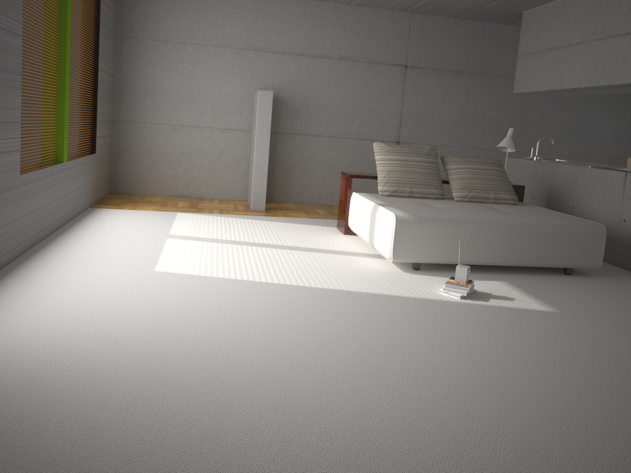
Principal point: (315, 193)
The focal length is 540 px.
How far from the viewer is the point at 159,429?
2.14 meters

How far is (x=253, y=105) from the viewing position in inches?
330

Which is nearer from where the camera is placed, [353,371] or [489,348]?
[353,371]

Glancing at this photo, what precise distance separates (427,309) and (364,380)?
1.32m

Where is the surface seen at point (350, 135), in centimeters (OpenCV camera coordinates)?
(57, -93, 872)

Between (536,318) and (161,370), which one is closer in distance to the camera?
(161,370)

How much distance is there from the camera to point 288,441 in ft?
7.01

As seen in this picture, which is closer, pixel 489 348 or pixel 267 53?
pixel 489 348

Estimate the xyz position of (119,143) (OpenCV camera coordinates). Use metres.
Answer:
(-2.91, -0.73, 8.11)

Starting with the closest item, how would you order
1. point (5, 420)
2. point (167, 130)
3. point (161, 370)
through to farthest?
point (5, 420) < point (161, 370) < point (167, 130)

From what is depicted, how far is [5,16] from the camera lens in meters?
3.85

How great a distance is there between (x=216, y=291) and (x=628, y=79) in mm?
4939

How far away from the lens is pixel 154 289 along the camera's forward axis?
12.6 feet

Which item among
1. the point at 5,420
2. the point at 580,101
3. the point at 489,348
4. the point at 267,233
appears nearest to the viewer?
the point at 5,420

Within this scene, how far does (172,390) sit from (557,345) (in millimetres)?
2356

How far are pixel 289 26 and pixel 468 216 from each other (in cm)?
464

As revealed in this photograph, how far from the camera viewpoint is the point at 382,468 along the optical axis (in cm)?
201

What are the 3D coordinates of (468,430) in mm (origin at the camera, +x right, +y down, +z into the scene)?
(653, 1012, 2323)

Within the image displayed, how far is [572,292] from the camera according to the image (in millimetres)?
4657

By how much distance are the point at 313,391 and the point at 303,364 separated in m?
0.28

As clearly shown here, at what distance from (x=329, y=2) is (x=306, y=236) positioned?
4094mm

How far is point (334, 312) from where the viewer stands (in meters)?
3.67

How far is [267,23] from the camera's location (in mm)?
8257
